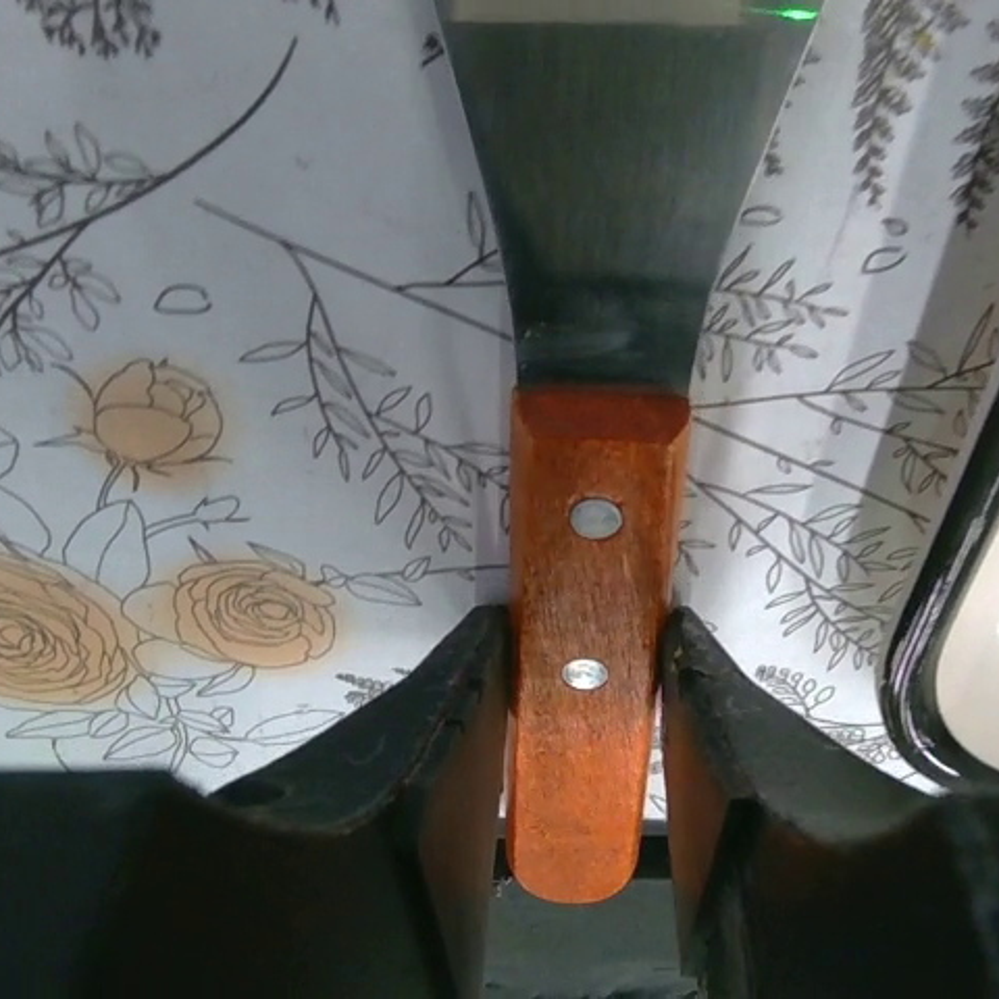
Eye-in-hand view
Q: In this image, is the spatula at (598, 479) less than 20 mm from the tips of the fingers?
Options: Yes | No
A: No
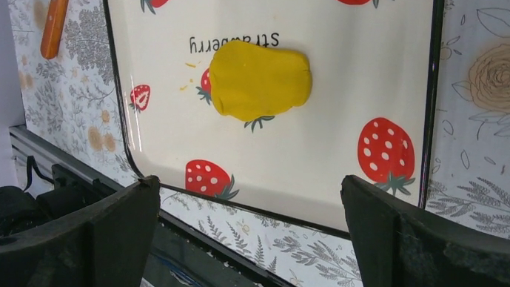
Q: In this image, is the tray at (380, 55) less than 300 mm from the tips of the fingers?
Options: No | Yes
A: Yes
